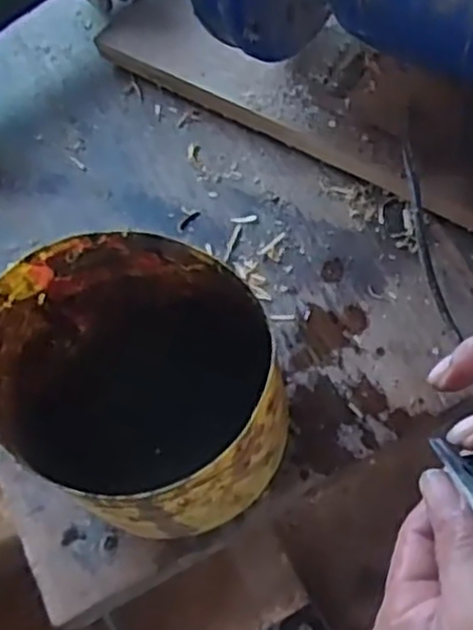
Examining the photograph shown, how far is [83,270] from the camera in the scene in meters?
0.49

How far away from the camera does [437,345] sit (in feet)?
1.84

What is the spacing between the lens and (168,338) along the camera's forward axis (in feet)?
1.85

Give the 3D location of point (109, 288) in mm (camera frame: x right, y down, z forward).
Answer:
(-81, -17, 518)

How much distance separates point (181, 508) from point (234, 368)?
0.574ft

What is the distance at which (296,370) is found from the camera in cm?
57.3

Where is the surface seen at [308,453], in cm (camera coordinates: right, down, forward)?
(5.4, 10.2, 54.4)

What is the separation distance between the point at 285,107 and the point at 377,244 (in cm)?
14.1

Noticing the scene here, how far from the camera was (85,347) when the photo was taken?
21.56 inches

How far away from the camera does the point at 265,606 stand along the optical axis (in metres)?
1.21

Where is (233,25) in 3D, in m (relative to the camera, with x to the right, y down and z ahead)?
(0.001, -0.204, 0.544)

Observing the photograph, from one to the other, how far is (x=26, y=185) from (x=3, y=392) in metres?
0.26

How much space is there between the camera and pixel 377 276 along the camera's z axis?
59.7cm

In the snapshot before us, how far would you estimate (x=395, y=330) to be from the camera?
1.884ft

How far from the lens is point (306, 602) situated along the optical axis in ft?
3.97
